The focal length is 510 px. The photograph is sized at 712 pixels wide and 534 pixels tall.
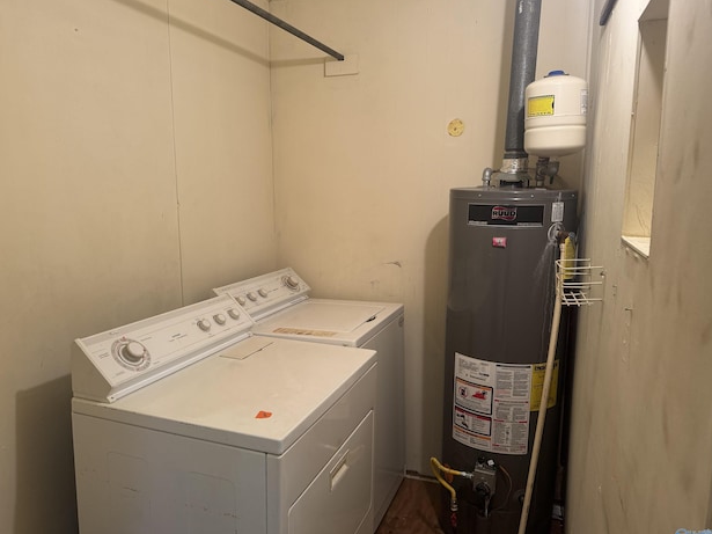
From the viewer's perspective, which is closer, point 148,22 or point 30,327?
point 30,327

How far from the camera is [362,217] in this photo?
7.70 ft

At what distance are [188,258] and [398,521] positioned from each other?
137cm

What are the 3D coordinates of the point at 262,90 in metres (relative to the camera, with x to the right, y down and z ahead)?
(-0.43, -0.81, 2.35)

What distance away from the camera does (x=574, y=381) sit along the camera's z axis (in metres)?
1.78

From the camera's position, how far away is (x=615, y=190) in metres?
1.19

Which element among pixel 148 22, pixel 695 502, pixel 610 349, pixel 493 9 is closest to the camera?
pixel 695 502

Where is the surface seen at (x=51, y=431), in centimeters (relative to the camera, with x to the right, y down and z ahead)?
(-83, 45, 137)

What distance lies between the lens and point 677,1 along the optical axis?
71 cm

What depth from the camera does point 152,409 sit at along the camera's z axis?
3.94ft

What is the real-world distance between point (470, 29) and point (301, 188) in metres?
1.00

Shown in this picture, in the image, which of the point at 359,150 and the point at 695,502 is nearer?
the point at 695,502

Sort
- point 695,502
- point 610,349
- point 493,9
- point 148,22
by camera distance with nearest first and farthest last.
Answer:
point 695,502 < point 610,349 < point 148,22 < point 493,9

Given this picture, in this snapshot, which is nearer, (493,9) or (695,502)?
(695,502)

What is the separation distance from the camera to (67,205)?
4.58ft

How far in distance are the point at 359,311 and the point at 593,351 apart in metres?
0.99

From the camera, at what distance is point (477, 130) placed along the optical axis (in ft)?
7.02

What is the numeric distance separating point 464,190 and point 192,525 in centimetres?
133

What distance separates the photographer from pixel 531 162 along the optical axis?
2.06 meters

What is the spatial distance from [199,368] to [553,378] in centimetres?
123

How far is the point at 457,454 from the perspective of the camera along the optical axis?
1.94m

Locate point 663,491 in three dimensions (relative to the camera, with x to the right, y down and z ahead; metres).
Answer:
(0.40, 0.29, 0.66)

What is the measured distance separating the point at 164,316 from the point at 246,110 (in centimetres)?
110
